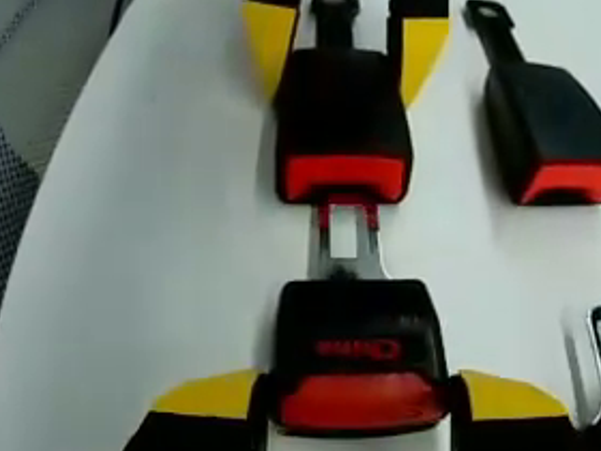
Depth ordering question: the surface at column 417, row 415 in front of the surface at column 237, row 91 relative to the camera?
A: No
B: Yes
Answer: B: Yes
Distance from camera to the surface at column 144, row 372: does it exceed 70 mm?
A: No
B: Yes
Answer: B: Yes
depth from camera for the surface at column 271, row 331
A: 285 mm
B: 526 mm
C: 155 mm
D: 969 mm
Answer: C: 155 mm
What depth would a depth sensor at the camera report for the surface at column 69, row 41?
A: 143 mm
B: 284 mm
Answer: B: 284 mm
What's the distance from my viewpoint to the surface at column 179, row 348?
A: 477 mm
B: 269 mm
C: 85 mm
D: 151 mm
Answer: D: 151 mm
